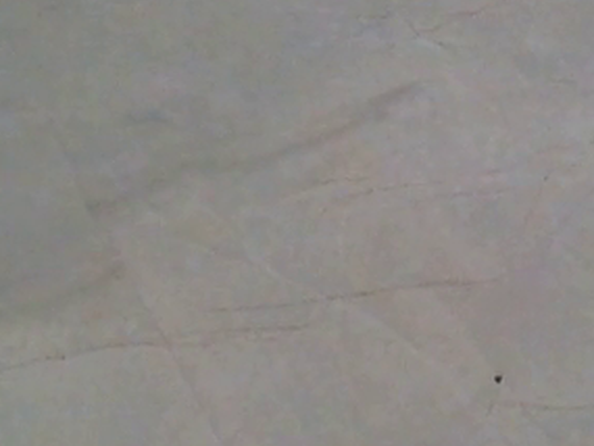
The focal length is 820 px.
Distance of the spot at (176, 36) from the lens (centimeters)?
25.2 centimeters.
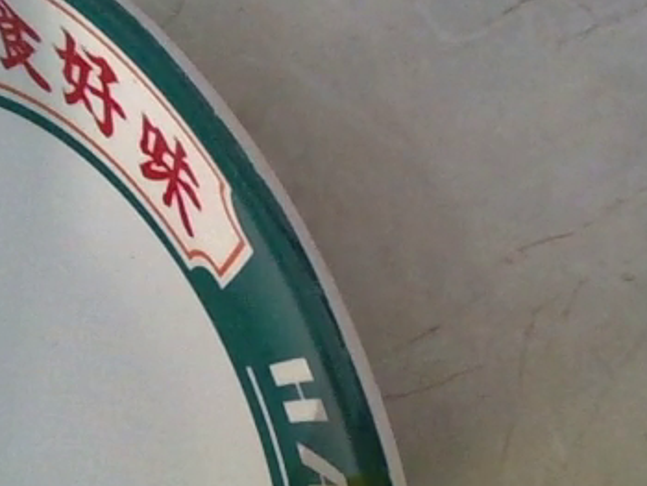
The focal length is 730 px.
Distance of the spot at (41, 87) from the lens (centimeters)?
9.9 centimeters.
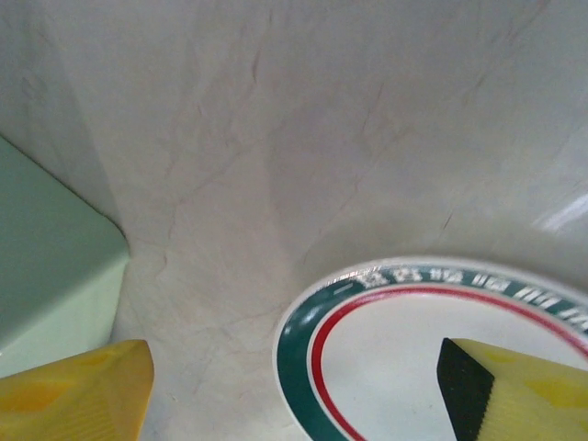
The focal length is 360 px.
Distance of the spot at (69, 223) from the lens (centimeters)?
22.5 centimeters.
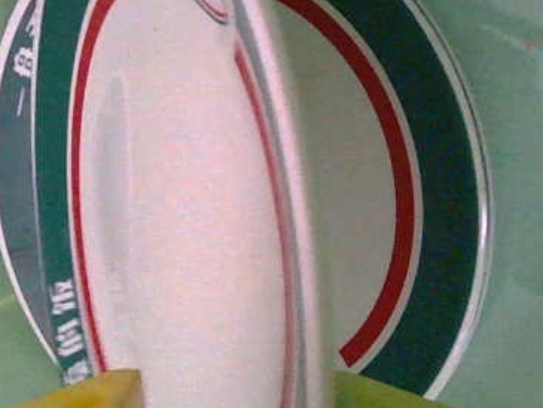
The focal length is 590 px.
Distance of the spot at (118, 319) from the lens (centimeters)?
16.7 centimeters.
